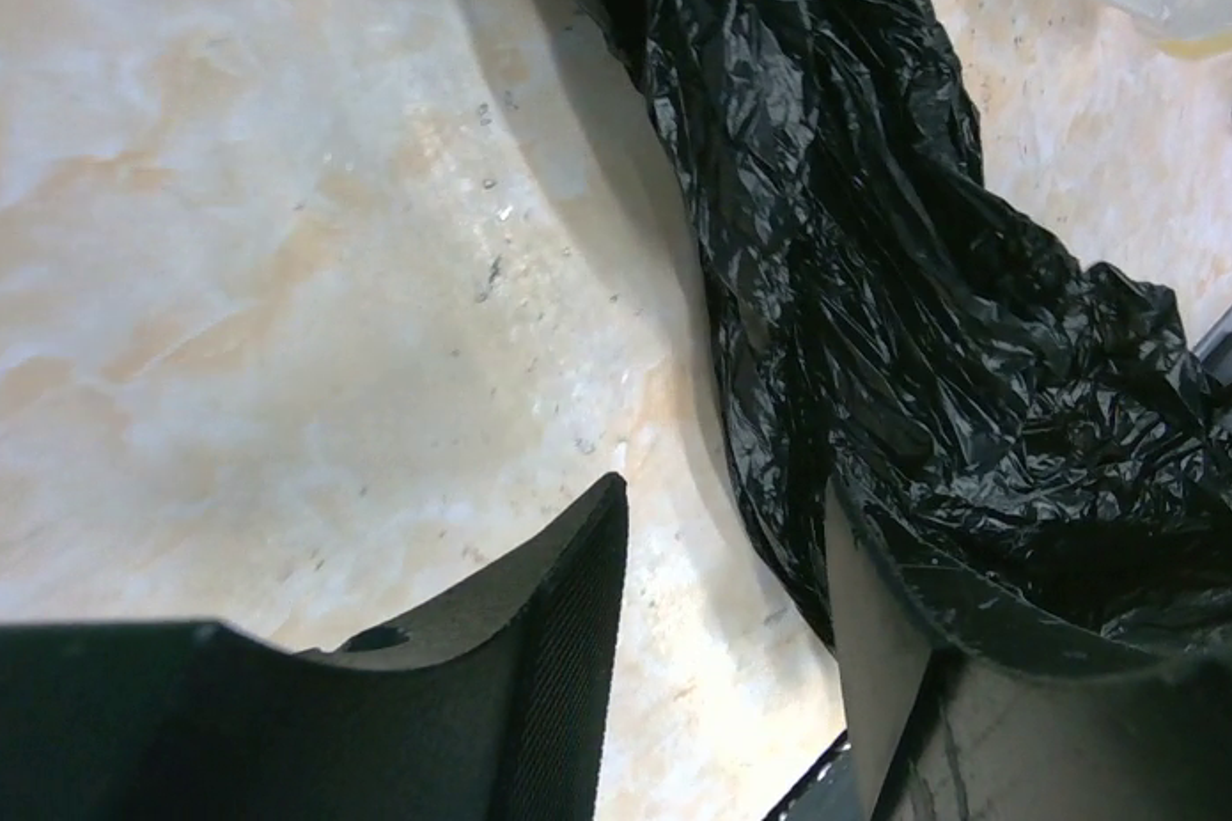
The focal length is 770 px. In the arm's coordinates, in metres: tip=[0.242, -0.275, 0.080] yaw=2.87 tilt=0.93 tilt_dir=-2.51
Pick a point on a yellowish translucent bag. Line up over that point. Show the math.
Yellowish translucent bag: at (1208, 9)
Going straight down, the gripper lands at: (560, 429)
Gap right in the picture ≈ 0.190 m
Gap up in the picture ≈ 0.122 m
Picture right, in the arm's axes = (cos(yaw), sin(yaw)) = (cos(2.87), sin(2.87)) = (-0.963, 0.268)
Picture up, in the arm's axes = (-sin(yaw), cos(yaw)) = (-0.268, -0.963)
Move = gap right × picture right + gap up × picture up = 0.190 × (-0.963, 0.268) + 0.122 × (-0.268, -0.963) = (-0.216, -0.067) m
Target = tip + move = (0.242, -0.275) + (-0.216, -0.067) = (0.026, -0.342) m
Distance to move = √((-0.216)² + (-0.067)²) = 0.226 m
Lined up to begin with (within 0.02 m)? 0.226 ≥ 0.02, so no
